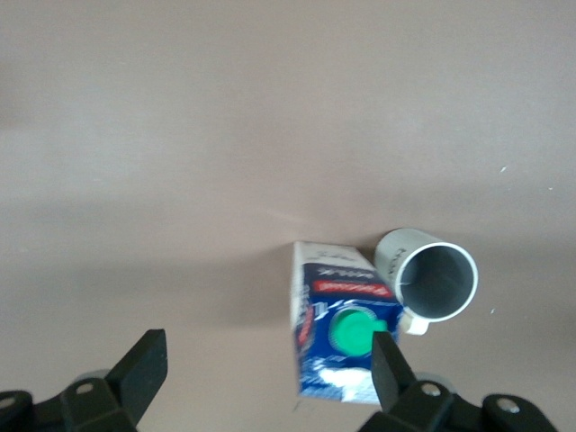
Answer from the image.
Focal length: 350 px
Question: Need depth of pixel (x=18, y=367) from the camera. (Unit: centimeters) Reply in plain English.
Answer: The depth of pixel (x=18, y=367) is 45.3 cm.

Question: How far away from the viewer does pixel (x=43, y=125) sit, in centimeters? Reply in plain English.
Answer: Seen from the camera, pixel (x=43, y=125) lies at a depth of 40.5 cm.

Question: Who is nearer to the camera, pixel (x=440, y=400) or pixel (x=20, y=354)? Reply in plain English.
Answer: Of pixel (x=440, y=400) and pixel (x=20, y=354), the lower depth value goes to pixel (x=440, y=400).

